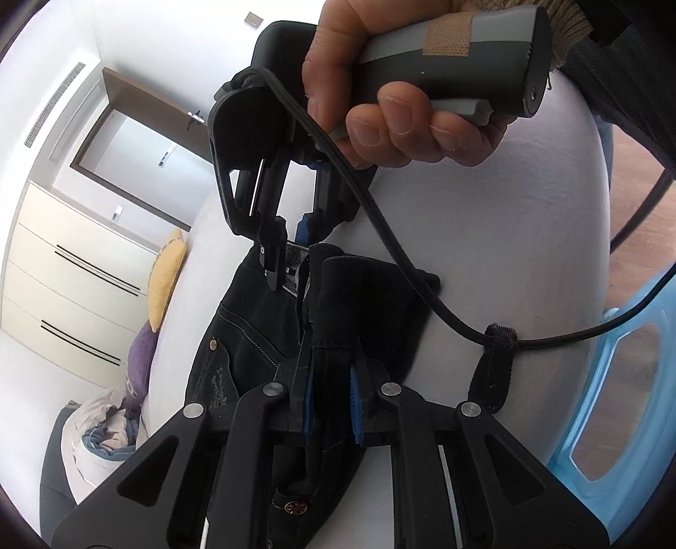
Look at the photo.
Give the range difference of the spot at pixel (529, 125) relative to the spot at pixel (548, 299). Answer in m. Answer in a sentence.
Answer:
The front-to-back separation from the spot at pixel (548, 299) back to the spot at pixel (529, 125) is 0.04 metres.
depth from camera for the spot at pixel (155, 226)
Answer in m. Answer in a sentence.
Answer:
Relative to the camera, the spot at pixel (155, 226) sits at a depth of 3.16 metres.
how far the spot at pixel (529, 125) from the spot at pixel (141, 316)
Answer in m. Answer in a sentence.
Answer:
The segment joining the spot at pixel (529, 125) and the spot at pixel (141, 316) has a length of 3.54 metres.
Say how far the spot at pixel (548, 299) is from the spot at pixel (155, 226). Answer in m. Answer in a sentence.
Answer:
The spot at pixel (548, 299) and the spot at pixel (155, 226) are 4.17 metres apart.
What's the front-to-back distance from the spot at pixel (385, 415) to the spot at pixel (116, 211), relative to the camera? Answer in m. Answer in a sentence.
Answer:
Taking the spot at pixel (385, 415) as the reference, the spot at pixel (116, 211) is farther away by 2.66 metres.
